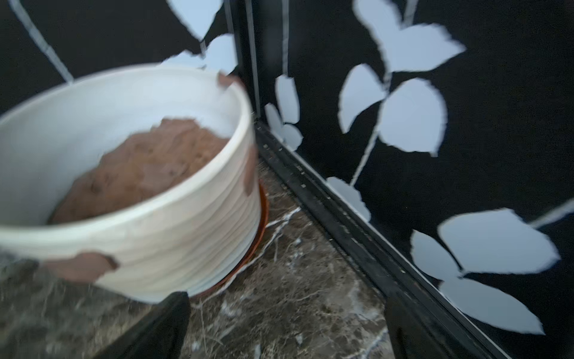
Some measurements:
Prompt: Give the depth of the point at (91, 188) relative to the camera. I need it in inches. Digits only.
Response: 8

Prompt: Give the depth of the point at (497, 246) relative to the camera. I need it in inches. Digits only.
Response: 8

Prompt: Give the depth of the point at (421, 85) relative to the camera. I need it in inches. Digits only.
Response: 8

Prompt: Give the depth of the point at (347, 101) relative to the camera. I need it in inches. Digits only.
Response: 12

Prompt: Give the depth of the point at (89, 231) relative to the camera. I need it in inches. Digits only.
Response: 4

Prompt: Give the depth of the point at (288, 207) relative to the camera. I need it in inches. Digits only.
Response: 13

